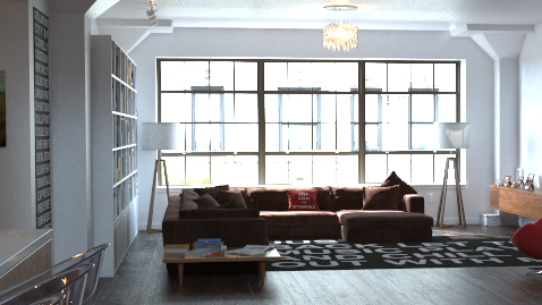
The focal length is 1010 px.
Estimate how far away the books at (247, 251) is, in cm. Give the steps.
Edges: (225, 251), (267, 250)
True span: about 40.1 cm
Apparent span = sqrt((267 - 225)^2 + (251 - 250)^2) = 42 px
Depth = focal length * true span / apparent span = 1010 * 40.1 / 42 = 964.3 cm
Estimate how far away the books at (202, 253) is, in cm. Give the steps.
Edges: (184, 254), (224, 252)
True span: about 38.0 cm
Apparent span = sqrt((224 - 184)^2 + (254 - 252)^2) = 40 px
Depth = focal length * true span / apparent span = 1010 * 38.0 / 40 = 959.5 cm
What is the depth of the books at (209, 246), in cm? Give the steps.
Edges: (193, 246), (229, 247)
True span: about 35.5 cm
Apparent span = sqrt((229 - 193)^2 + (247 - 246)^2) = 36 px
Depth = focal length * true span / apparent span = 1010 * 35.5 / 36 = 996.0 cm
